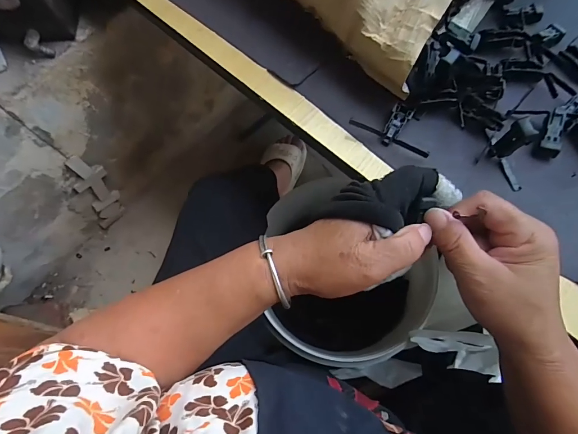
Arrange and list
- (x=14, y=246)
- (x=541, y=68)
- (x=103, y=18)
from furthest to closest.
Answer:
1. (x=14, y=246)
2. (x=103, y=18)
3. (x=541, y=68)

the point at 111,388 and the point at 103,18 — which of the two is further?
the point at 103,18

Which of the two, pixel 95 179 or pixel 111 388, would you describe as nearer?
pixel 111 388

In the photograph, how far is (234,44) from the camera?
15.93 inches

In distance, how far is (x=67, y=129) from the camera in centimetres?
61.5

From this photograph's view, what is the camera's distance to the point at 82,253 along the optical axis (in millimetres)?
850

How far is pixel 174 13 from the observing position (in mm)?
423

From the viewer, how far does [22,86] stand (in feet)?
1.684

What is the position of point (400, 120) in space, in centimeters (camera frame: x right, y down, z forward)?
(11.7, -10.1, 35.4)

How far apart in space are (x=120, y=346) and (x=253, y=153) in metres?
0.729

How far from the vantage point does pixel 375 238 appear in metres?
0.224

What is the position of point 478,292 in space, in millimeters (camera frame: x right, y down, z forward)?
(121, 48, 216)

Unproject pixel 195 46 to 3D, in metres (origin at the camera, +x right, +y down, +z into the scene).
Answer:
(-0.110, -0.202, 0.402)

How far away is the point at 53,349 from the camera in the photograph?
0.228 meters

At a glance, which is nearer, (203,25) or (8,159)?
(203,25)

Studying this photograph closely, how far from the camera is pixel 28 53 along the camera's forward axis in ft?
1.729

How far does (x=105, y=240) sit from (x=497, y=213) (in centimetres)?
88.1

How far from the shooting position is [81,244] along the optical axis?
85.7cm

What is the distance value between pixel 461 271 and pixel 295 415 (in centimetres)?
14.1

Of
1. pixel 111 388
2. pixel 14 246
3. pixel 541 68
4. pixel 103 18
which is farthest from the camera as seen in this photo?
pixel 14 246

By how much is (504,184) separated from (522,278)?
6.18 inches

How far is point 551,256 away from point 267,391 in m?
0.198

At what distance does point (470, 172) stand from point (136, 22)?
1.893 ft
